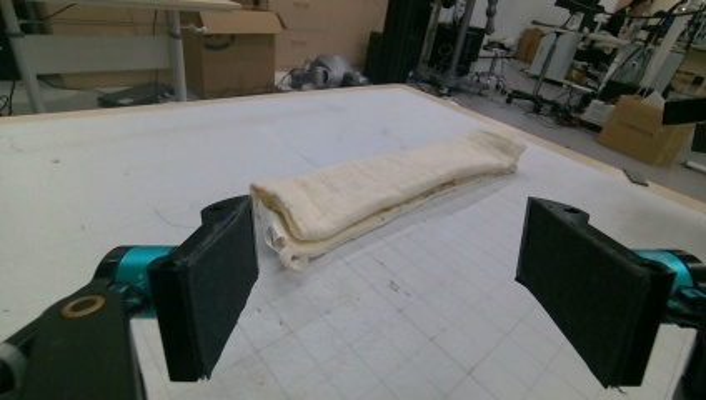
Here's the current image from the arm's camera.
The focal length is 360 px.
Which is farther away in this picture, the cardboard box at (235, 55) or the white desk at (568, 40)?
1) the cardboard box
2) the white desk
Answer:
2)
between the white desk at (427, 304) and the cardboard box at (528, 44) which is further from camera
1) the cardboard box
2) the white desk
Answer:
1)
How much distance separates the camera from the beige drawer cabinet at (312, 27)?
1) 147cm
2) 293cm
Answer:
2)
